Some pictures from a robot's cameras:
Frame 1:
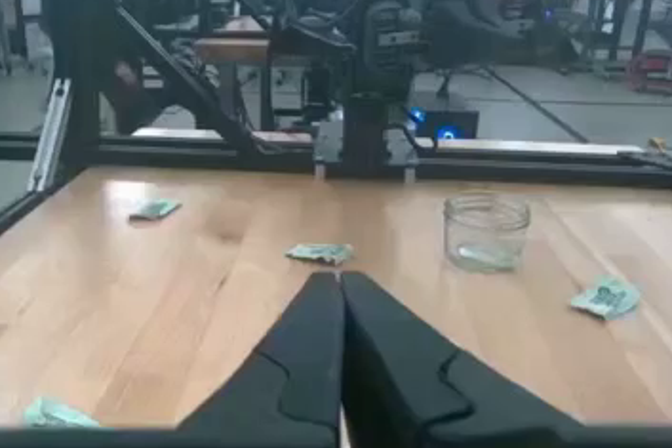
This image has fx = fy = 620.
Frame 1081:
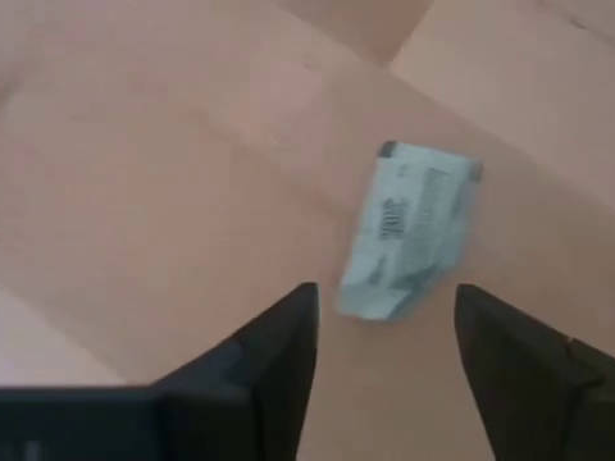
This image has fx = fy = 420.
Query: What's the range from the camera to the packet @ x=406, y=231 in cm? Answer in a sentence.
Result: The depth is 13.8 cm.
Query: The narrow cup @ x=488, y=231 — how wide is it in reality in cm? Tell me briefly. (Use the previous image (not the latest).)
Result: The narrow cup @ x=488, y=231: about 6.7 cm.
